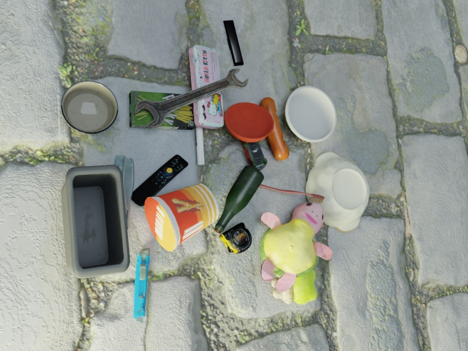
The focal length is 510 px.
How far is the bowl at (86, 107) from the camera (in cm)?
110.6
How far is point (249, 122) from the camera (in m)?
1.228
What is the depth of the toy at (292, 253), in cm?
122.6
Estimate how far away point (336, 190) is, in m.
1.295
